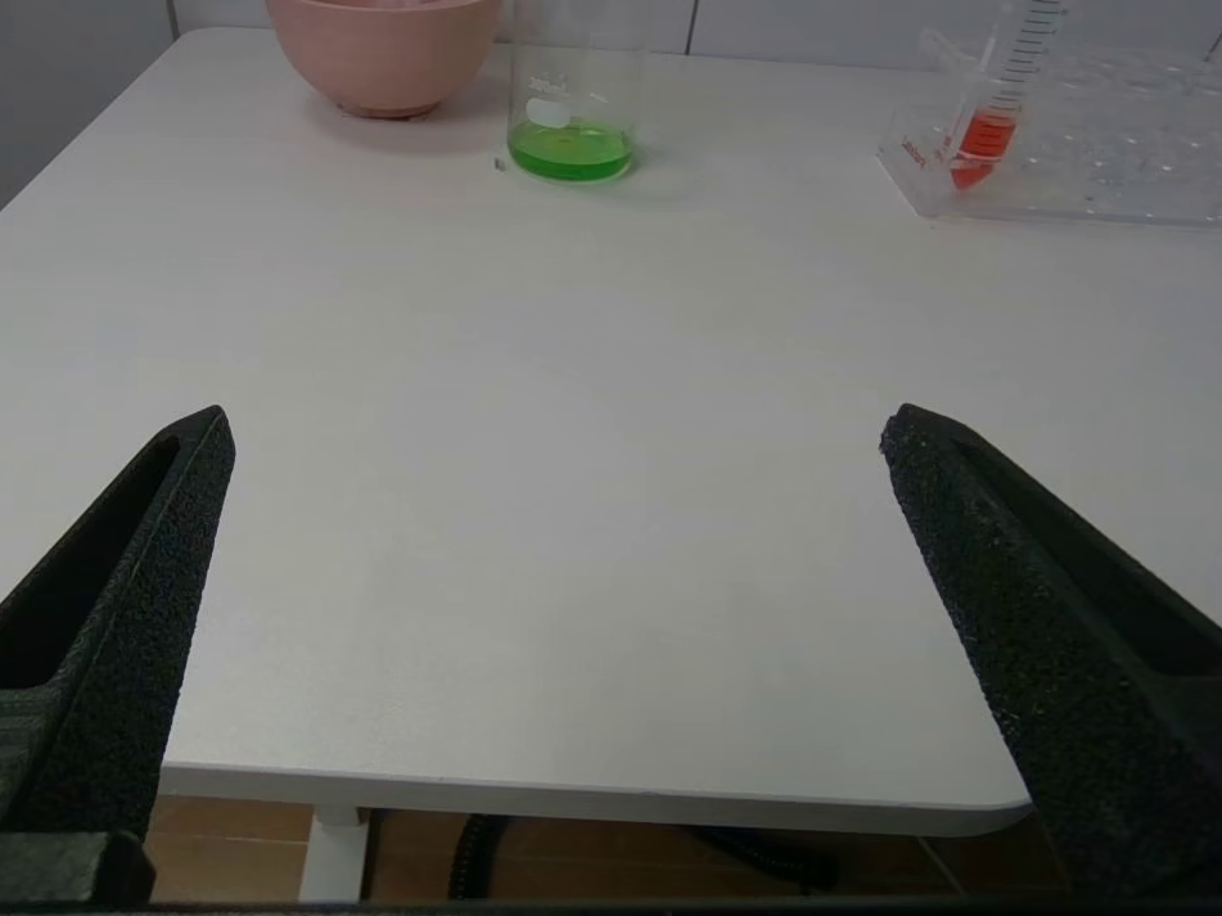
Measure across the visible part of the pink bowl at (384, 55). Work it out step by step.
Real span ≈ 11.8 cm
Edges: (289, 59), (483, 59)
Apparent span = 483 − 289 = 194 px
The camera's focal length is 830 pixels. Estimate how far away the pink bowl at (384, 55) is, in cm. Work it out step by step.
Distance from the camera = focal length × real span ÷ apparent span = 830 × 11.8 ÷ 194 = 50.5 cm
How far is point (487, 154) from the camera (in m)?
0.49
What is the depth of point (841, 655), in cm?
25.1
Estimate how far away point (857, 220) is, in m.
0.45
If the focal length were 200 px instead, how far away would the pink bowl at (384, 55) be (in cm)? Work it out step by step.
Distance from the camera = focal length × real span ÷ apparent span = 200 × 11.8 ÷ 194 = 12.2 cm
